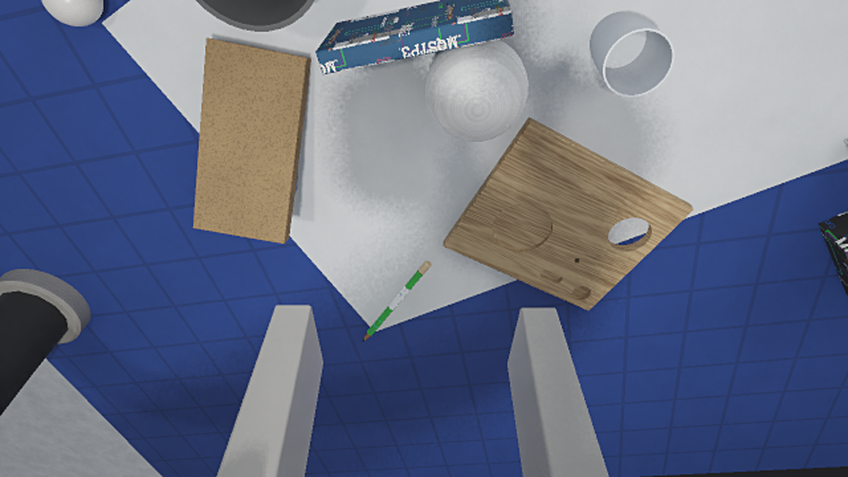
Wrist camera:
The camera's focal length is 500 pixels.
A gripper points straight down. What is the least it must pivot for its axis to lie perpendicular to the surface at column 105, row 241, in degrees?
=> 0°.
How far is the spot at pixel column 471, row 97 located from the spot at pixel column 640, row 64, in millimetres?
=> 122 mm.
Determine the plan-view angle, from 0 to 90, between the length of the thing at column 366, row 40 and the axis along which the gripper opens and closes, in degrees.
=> 13°.
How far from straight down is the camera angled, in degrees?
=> 37°.
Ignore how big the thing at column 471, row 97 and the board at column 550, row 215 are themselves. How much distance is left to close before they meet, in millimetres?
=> 25 mm.
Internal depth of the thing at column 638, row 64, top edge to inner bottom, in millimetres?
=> 45 mm.
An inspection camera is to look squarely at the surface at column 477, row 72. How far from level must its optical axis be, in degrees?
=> 51°.
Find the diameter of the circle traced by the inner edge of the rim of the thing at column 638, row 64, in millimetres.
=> 38 mm.
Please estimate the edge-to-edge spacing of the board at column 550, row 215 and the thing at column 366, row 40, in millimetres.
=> 79 mm.
